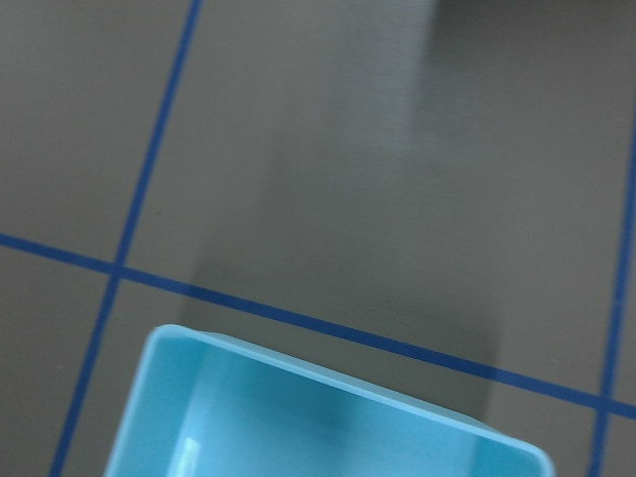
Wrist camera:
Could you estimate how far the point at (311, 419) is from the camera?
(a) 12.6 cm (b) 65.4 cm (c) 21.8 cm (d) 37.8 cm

(d)

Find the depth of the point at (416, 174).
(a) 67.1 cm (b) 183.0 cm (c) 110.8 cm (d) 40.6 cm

(d)

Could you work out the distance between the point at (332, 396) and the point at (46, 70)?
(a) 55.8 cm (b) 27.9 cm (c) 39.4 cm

(c)

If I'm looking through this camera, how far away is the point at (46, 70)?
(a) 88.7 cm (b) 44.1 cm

(b)

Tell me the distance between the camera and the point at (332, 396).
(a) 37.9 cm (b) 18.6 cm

(a)

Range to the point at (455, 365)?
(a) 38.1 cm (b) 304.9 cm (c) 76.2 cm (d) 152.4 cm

(a)

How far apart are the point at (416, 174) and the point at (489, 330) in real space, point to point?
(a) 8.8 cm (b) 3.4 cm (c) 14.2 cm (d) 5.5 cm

(c)

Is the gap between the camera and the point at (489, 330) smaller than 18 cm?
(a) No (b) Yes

(a)

